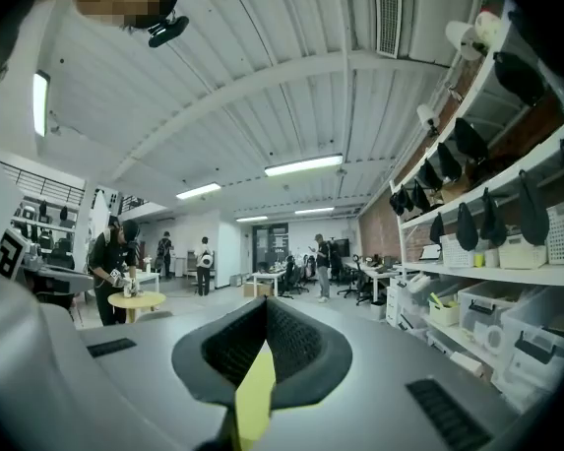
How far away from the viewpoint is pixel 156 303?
0.987 m

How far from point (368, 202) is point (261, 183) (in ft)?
9.912

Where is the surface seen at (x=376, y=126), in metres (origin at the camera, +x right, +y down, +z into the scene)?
(1.395, -1.422, 1.758)

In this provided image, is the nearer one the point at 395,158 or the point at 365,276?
the point at 395,158

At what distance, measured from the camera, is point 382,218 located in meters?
3.396

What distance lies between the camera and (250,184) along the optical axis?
11.198 ft

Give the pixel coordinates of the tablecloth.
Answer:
(252, 395)

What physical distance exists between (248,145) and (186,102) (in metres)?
1.087

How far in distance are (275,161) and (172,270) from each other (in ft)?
17.599

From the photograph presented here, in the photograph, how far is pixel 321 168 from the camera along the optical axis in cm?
288.9

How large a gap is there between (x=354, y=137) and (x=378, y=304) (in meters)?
2.810

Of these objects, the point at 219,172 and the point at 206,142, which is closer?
the point at 206,142

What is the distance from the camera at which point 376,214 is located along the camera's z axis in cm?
375.5

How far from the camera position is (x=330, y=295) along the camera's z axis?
12.358 ft

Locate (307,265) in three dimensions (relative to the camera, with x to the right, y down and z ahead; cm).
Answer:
(79.4, 122.1, 448.2)

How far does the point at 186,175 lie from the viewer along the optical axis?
9.077 feet

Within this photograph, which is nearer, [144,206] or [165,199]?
[165,199]

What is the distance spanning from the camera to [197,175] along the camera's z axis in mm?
2834
